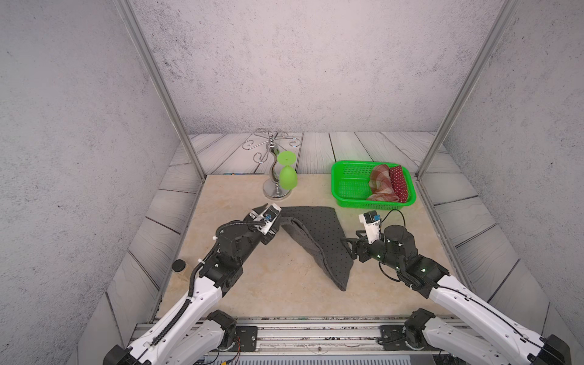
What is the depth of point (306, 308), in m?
0.814
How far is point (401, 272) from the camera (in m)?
0.572
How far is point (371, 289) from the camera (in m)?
0.854
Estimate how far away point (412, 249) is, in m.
0.569
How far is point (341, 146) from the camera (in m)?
1.143
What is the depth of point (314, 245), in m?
0.787
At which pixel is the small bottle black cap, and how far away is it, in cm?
(178, 265), 81.1 cm
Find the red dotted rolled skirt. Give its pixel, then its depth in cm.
(398, 182), 107.1 cm
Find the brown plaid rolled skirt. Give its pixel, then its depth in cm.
(380, 183), 106.2 cm
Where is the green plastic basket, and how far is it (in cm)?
(350, 179), 120.2 cm
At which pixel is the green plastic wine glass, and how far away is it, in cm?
(288, 179), 100.3 cm
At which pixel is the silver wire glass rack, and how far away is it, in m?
(272, 190), 1.167 m
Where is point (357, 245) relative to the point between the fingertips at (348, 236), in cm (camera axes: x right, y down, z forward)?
0.7, 0.8, -9.4
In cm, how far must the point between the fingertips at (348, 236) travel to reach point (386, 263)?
16.2
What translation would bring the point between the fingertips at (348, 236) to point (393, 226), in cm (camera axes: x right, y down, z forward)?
8.3, -5.7, -16.1
